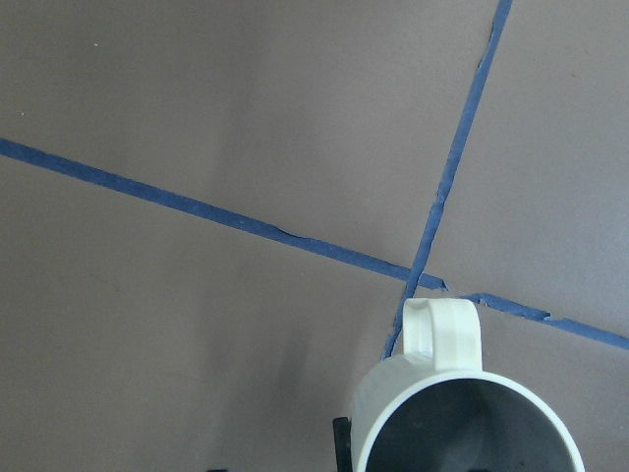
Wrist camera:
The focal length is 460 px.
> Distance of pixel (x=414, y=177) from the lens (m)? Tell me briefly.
Pixel (x=414, y=177) sits about 0.335 meters away.
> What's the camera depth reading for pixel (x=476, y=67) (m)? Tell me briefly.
0.335 meters, roughly.
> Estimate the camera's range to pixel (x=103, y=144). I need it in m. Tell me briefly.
0.292 meters from the camera.
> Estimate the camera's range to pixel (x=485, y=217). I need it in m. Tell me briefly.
It's about 0.350 meters away.
